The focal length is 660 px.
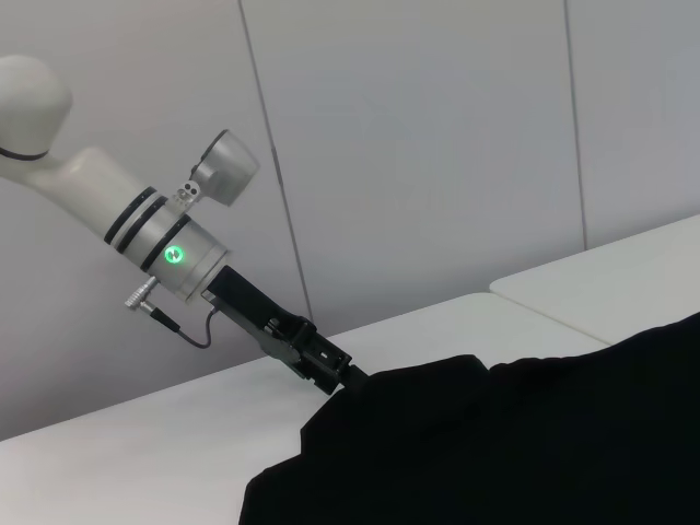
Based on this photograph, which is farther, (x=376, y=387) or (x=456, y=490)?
(x=376, y=387)

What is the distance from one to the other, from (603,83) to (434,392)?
21.10 inches

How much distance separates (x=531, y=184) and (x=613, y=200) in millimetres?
135

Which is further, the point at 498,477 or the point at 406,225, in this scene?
the point at 406,225

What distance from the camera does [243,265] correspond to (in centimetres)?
80.1

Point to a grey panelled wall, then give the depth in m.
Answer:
(436, 142), 0.830 m

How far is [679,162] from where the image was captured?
0.949 meters

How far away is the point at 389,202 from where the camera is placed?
2.739 feet

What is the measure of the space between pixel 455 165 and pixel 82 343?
1.634 ft

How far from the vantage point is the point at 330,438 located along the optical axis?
20.93 inches

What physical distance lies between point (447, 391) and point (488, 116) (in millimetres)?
419

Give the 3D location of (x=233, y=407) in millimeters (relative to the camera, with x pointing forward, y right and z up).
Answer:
(654, -121, -141)

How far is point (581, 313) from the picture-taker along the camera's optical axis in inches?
28.12

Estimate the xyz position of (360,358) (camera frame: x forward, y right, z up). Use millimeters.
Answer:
(712, 4, -101)

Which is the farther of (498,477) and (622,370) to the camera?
(622,370)

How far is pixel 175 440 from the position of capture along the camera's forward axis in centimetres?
61.2

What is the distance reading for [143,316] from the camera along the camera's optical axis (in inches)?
30.80

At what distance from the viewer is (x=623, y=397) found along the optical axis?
53.0 cm
